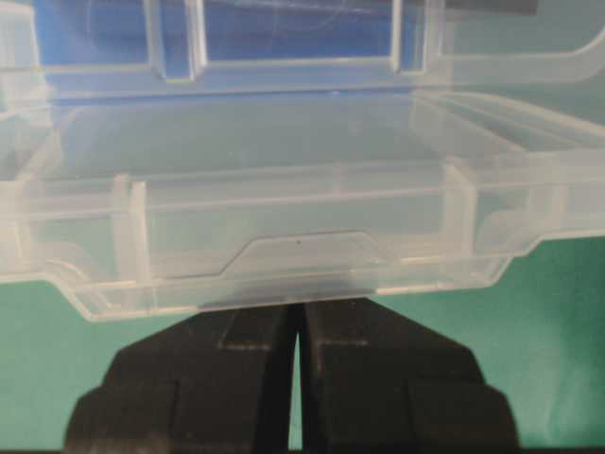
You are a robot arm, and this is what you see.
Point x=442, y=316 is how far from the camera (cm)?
31.7

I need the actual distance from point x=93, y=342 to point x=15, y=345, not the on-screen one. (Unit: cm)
3.7

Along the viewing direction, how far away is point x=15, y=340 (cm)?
29.3

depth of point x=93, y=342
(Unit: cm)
29.5

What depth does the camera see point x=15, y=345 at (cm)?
29.5

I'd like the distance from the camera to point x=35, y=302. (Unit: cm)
28.8

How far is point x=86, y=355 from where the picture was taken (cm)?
29.7

